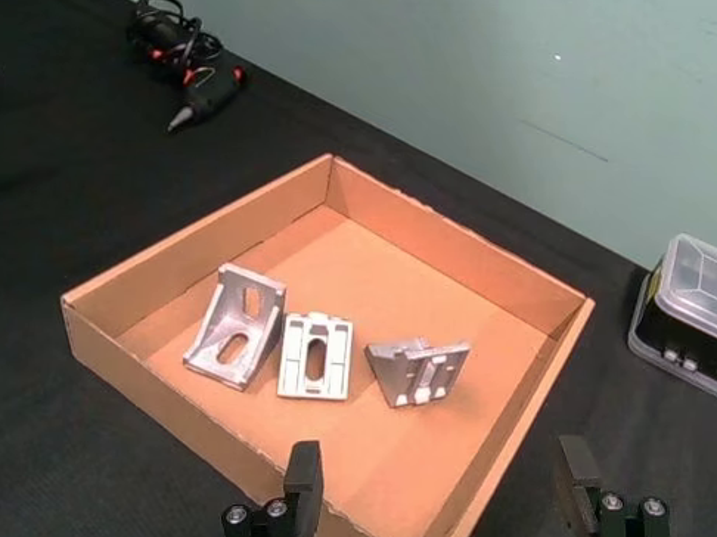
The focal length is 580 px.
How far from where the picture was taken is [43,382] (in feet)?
0.912

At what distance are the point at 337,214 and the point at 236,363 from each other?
153 mm

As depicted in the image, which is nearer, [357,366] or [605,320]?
[357,366]

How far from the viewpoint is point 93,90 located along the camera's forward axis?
0.476 metres

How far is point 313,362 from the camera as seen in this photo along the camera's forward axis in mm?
306

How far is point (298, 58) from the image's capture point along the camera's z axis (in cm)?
89.4

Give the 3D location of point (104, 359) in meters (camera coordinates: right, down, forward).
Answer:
(-0.115, 0.041, 0.270)

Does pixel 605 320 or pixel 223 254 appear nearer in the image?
pixel 223 254

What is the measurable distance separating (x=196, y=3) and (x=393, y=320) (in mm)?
830

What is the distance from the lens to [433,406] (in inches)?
12.11

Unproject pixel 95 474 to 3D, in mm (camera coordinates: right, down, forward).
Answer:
(-110, 86, 251)

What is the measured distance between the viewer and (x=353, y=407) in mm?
298

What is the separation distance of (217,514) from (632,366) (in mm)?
263

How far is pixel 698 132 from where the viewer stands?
2.018 feet

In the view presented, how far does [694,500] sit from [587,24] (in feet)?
1.725

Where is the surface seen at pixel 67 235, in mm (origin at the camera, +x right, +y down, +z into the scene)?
(-171, -20, 351)

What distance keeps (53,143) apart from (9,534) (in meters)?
0.276

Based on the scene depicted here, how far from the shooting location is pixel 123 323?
0.988ft

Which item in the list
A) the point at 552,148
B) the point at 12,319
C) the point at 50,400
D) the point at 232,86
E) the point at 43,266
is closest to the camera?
the point at 50,400

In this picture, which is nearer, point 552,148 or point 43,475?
point 43,475

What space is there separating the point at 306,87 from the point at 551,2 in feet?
1.329

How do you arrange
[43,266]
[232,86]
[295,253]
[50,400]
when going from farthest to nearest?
[232,86], [295,253], [43,266], [50,400]

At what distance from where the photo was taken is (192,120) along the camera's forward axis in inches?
18.37
